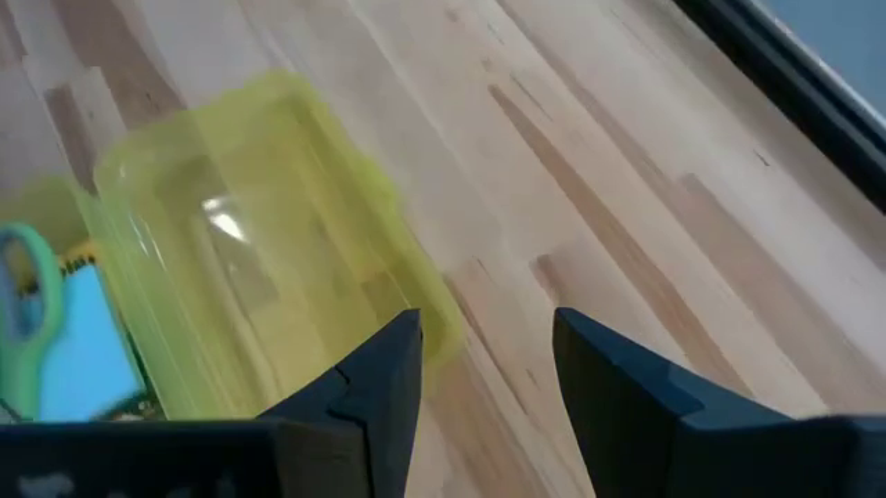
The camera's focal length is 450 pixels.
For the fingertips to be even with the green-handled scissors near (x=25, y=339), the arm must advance 107 millimeters.
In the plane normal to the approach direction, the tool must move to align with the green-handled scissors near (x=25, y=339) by 234 millimeters to the left and 71 millimeters down.
